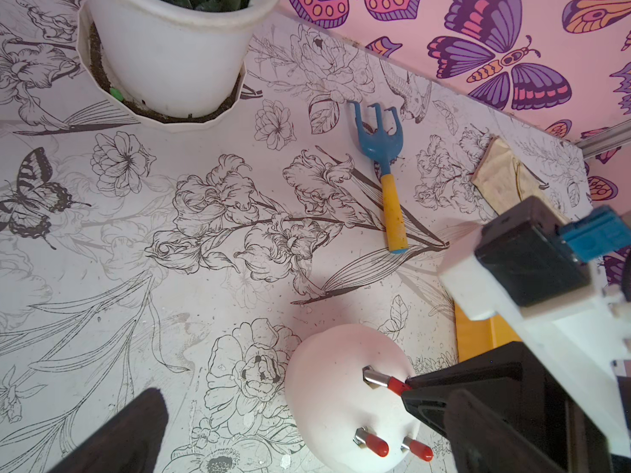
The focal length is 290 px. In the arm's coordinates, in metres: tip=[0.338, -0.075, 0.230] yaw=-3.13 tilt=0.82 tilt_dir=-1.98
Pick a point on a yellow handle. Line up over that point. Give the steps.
Yellow handle: pixel (394, 218)
Where the gripper would land: (220, 354)
Error right in the image ~ 0.211 m
Error up in the image ~ 0.154 m
Image right, in the arm's axes = (cos(yaw), sin(yaw)) = (cos(-3.13), sin(-3.13)) = (-1.000, -0.012)
Image up, in the arm's axes = (-sin(yaw), cos(yaw)) = (0.012, -1.000)
Move = error right * image right + error up * image up = 0.211 * (-1.000, -0.012) + 0.154 * (0.012, -1.000) = (-0.209, -0.157) m
Goal = tip + move = (0.338, -0.075) + (-0.209, -0.157) = (0.129, -0.232) m
Distance to move = sqrt((-0.209)**2 + (-0.157)**2) = 0.261 m
Lined up before moving (within 0.02 m)? 0.261 >= 0.02, so no
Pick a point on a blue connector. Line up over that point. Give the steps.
Blue connector: pixel (599, 234)
Where the gripper would land: (220, 354)
Error right in the image ~ 0.093 m
Error up in the image ~ 0.052 m
Image right, in the arm's axes = (cos(yaw), sin(yaw)) = (cos(-3.13), sin(-3.13)) = (-1.000, -0.012)
Image up, in the arm's axes = (-sin(yaw), cos(yaw)) = (0.012, -1.000)
Move = error right * image right + error up * image up = 0.093 * (-1.000, -0.012) + 0.052 * (0.012, -1.000) = (-0.092, -0.053) m
Goal = tip + move = (0.338, -0.075) + (-0.092, -0.053) = (0.246, -0.128) m
Distance to move = sqrt((-0.092)**2 + (-0.053)**2) = 0.106 m
Lined up before moving (within 0.02 m)? 0.106 >= 0.02, so no
